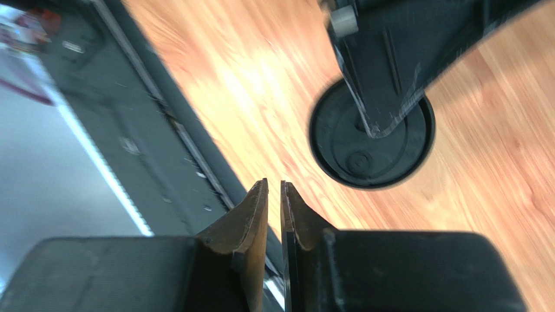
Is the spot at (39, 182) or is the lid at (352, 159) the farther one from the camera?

Farther: the spot at (39, 182)

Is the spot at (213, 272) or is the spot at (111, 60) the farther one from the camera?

Farther: the spot at (111, 60)

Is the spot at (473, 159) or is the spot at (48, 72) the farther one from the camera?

Farther: the spot at (48, 72)

